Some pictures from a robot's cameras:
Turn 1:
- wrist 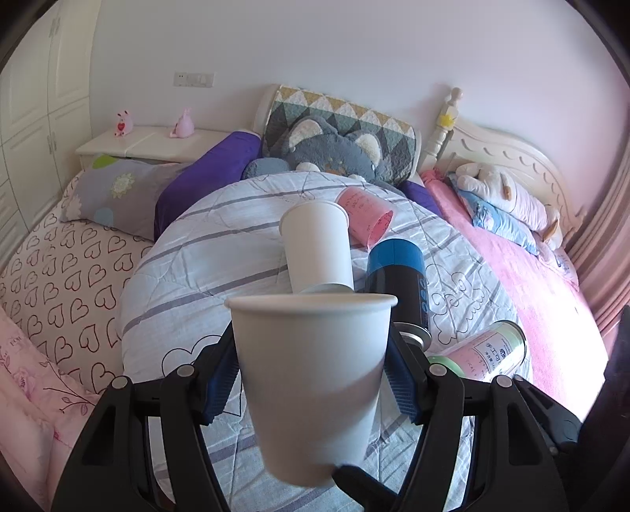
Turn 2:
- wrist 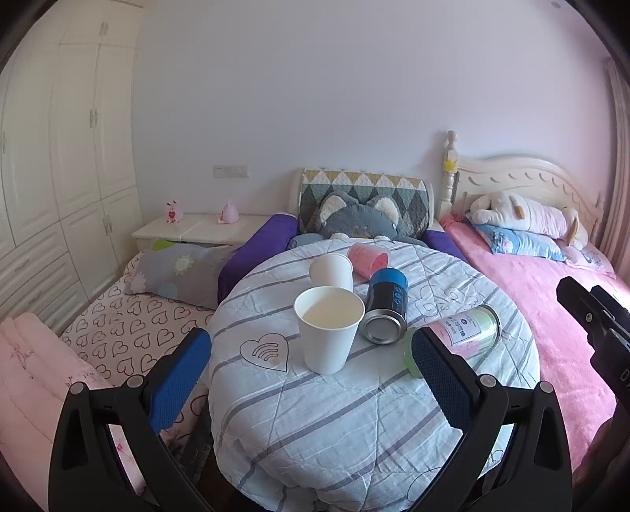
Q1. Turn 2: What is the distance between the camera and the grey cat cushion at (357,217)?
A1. Somewhere near 1031 millimeters.

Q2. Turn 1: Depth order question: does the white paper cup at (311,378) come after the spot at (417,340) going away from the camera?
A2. No

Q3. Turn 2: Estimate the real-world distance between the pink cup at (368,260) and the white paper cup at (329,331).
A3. 230 millimeters or so.

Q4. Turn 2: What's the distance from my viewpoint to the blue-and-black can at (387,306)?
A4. About 288 millimeters.

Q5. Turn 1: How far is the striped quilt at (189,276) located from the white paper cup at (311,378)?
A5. 177 millimeters or so.

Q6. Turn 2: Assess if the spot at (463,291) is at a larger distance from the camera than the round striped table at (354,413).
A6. Yes

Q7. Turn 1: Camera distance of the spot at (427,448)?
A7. 42 millimeters or so.

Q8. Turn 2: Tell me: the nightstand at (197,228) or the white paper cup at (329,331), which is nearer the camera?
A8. The white paper cup is the nearer one.

